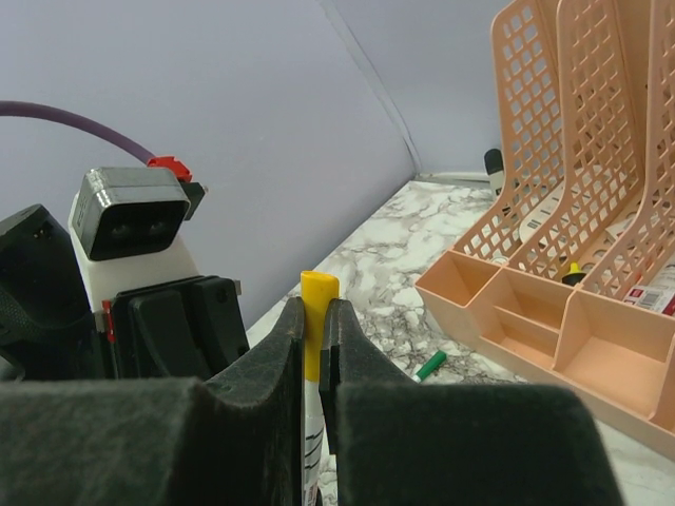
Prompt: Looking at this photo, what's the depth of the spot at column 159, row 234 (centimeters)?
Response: 20.6 cm

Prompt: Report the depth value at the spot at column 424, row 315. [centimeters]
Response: 56.2 cm

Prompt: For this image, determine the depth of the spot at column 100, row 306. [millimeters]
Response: 194 mm

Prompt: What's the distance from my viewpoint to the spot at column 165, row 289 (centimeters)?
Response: 20.5 cm

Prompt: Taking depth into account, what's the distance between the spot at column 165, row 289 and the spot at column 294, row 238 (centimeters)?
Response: 62.0 cm

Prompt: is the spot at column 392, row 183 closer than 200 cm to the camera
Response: yes

